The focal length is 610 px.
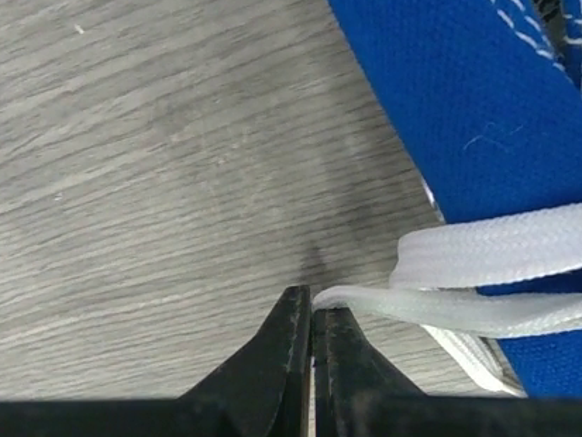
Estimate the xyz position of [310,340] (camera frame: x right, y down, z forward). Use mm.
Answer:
(4, 23, 113)

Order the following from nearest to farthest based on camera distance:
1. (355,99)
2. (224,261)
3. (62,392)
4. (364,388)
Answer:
(364,388)
(355,99)
(224,261)
(62,392)

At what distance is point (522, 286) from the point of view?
0.344 ft

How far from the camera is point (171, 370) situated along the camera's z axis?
17.4 centimetres

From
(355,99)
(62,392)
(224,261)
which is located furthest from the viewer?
(62,392)

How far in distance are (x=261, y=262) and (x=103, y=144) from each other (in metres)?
0.048

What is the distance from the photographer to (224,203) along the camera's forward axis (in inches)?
5.87

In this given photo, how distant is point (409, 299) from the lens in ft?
0.382

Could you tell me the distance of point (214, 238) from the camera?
0.153 m

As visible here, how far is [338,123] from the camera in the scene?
0.136 meters

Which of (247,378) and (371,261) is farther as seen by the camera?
(371,261)

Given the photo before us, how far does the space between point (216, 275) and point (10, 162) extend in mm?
58

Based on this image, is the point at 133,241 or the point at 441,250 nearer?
the point at 441,250

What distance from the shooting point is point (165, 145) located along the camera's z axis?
0.145 m

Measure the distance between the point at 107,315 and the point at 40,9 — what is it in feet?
0.261

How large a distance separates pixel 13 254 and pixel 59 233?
1.7 centimetres

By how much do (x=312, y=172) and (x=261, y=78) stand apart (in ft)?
0.079

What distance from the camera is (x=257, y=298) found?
0.158m

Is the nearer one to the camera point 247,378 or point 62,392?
point 247,378

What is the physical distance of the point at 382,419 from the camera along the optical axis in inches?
1.33

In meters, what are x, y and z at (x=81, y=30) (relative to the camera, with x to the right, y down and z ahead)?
(-0.046, -0.042, 0.137)

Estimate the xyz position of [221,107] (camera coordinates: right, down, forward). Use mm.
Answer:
(-15, -25, 139)

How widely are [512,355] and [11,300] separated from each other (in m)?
0.134
